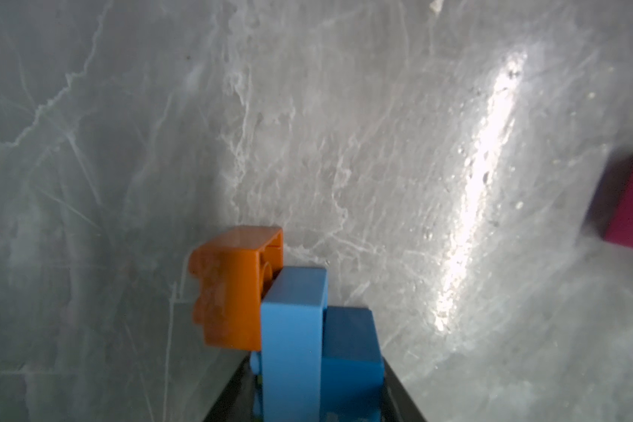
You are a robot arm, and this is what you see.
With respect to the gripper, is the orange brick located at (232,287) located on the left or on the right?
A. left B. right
A
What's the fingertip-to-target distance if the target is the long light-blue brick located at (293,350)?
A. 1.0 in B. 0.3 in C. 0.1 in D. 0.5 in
A
